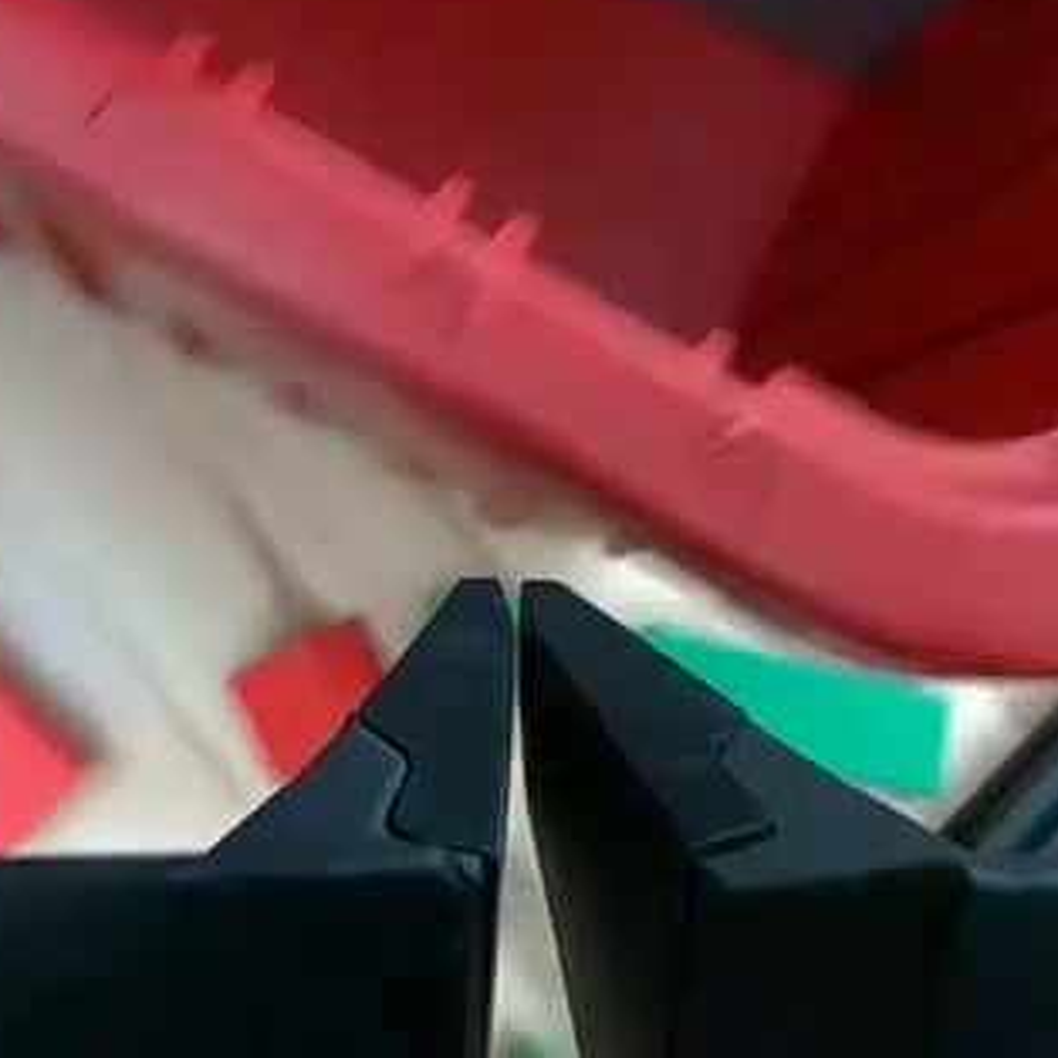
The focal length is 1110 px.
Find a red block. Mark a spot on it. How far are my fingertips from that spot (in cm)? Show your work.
Where the fingertips would meet: pixel (531, 635), depth ≈ 10.9 cm
Red block: pixel (309, 691), depth ≈ 29.0 cm
Ahead = object depth - fingertip depth = 29.0 - 10.9 = 18.1 cm
Right of the fingertips ≈ -4.1 cm
Down from the fingertips ≈ 4.6 cm
Straight-line distance = sqrt(ahead^2 + right^2 + down^2) = sqrt(18.1^2 + (-4.1)^2 + 4.6^2) = 19.1 cm
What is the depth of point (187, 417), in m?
0.31
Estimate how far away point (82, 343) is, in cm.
30.8
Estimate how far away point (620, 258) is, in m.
0.32
